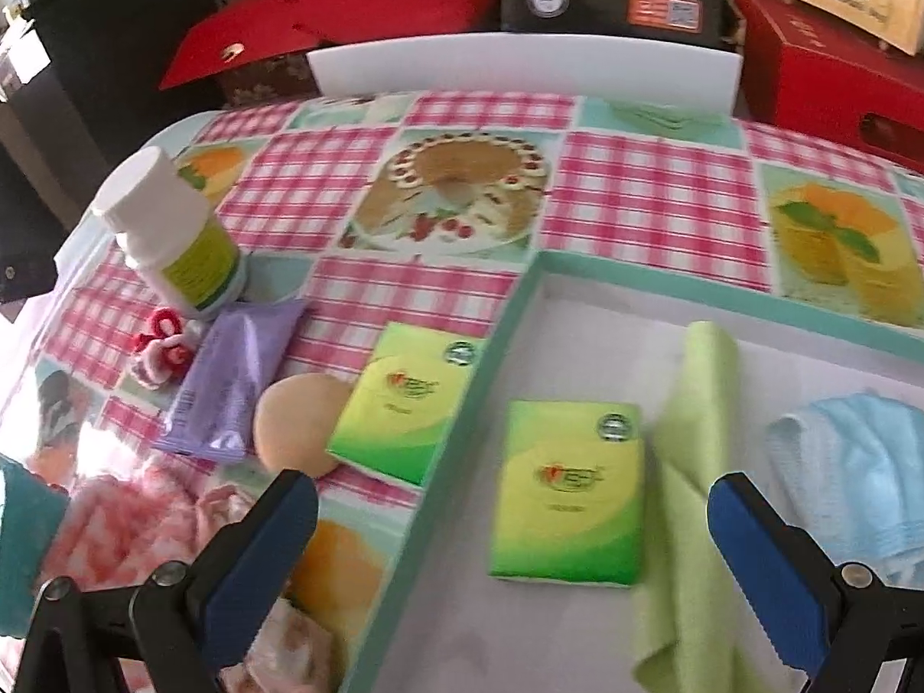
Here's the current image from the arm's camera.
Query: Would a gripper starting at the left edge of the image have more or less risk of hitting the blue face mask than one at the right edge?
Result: less
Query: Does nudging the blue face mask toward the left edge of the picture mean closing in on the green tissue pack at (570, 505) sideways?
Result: yes
